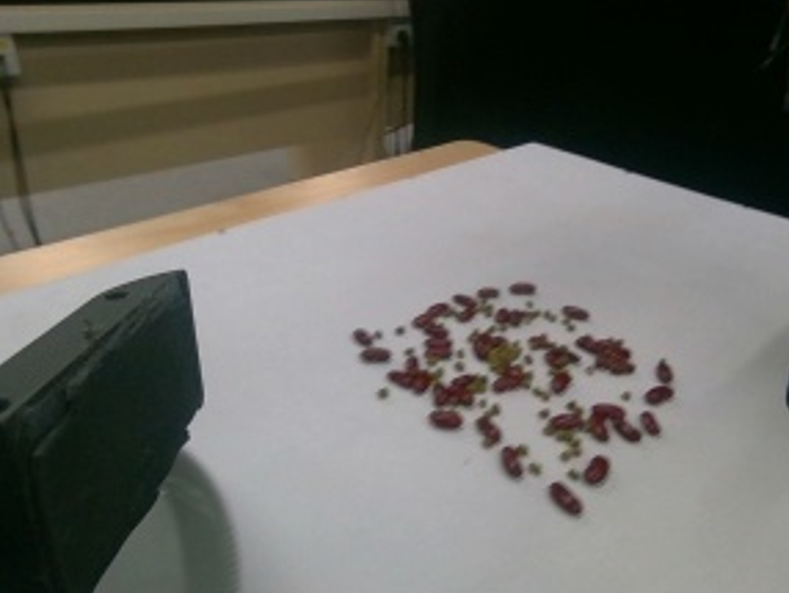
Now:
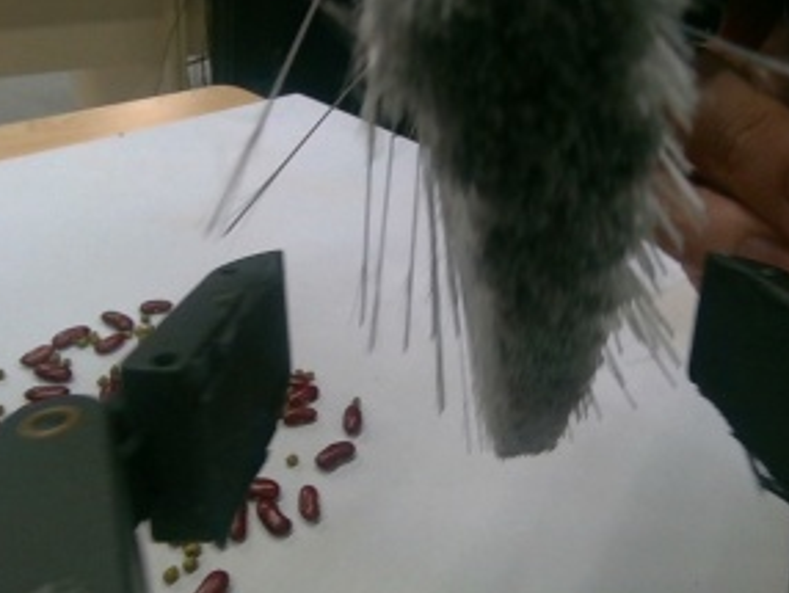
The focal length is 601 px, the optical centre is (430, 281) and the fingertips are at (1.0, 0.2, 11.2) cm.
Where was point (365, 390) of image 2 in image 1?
[668, 353]
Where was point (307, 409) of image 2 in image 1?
[626, 364]
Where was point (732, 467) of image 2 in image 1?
out of view
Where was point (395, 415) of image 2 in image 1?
[696, 371]
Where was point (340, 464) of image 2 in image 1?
[664, 402]
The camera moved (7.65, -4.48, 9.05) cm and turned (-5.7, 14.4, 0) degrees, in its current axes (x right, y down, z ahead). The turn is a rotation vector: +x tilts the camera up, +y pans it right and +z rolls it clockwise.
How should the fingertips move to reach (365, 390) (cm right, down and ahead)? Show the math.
In image 1: (668, 353)
Lens distortion: small
Without the rotation = (668, 353) rotated by (5.7, -14.4, 0) degrees = (505, 290)
Shift in x = 505 − 365 = 140 px
Pixels from centre = 505 − 430 = 75 px
Depth = (focal length × move right − pixels from centre × move ahead) ÷ shift = (601 × 7.65 − 75 × 9.05) ÷ 140 = (4597.65 − 678.75) ÷ 140 = 3918.9 ÷ 140 = 28.0 cm
Right of the camera = (x − centre x) × depth ÷ focal length = (365 − 430) × 28.0 ÷ 601 = -3.0 cm
Down from the camera = (y − centre y) × depth ÷ focal length = (390 − 281) × 28.0 ÷ 601 = 5.1 cm
From the fingertips = (right, down, depth) − fingertips = (-3.0, 5.1, 28.0) − (1.0, 0.2, 11.2) = (-4.0, 4.9, 16.8) cm
Between the fingers? no
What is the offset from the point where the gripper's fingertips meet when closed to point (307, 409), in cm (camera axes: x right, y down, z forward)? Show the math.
In image 1: (626, 364)
Lens distortion: small
Without the rotation = (626, 364) rotated by (5.7, -14.4, 0) degrees = (467, 301)
Shift in x = 467 − 307 = 160 px
Pixels from centre = 467 − 430 = 37 px
Depth = (focal length × move right − pixels from centre × move ahead) ÷ shift = (601 × 7.65 − 37 × 9.05) ÷ 160 = (4597.65 − 334.85) ÷ 160 = 4262.8 ÷ 160 = 26.6 cm
Right of the camera = (x − centre x) × depth ÷ focal length = (307 − 430) × 26.6 ÷ 601 = -5.4 cm
Down from the camera = (y − centre y) × depth ÷ focal length = (409 − 281) × 26.6 ÷ 601 = 5.7 cm
From the fingertips = (right, down, depth) − fingertips = (-5.4, 5.7, 26.6) − (1.0, 0.2, 11.2) = (-6.4, 5.5, 15.4) cm
Between the fingers? no
